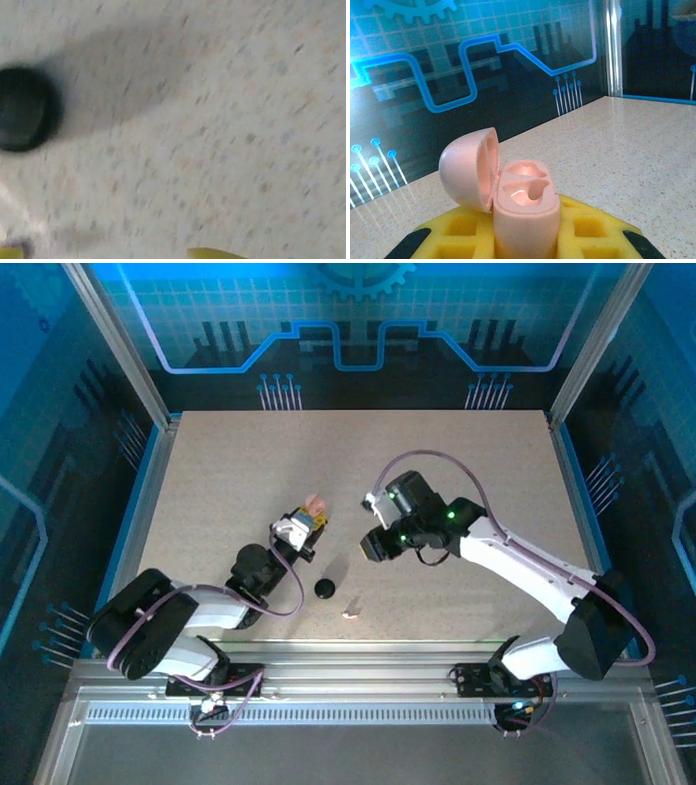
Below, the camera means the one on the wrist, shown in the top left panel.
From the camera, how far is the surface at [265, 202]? Around 9.9in
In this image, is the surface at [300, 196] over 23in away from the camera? No
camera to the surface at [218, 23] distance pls Around 10.2in
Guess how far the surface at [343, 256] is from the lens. Around 9.6in
